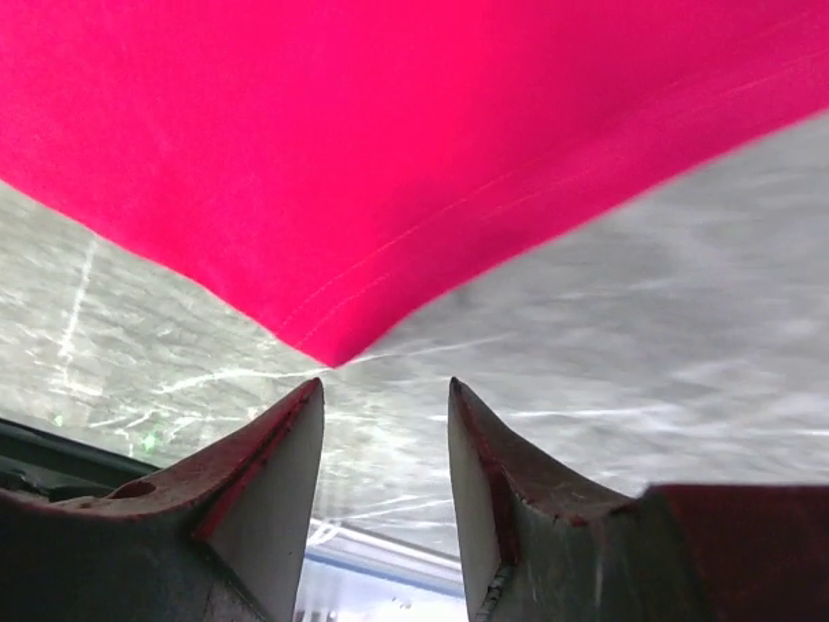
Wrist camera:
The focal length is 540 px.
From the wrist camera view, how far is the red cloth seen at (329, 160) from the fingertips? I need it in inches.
2.6 in.

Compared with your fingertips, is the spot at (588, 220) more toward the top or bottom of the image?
Top.

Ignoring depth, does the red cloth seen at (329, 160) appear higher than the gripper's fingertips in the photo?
Yes.

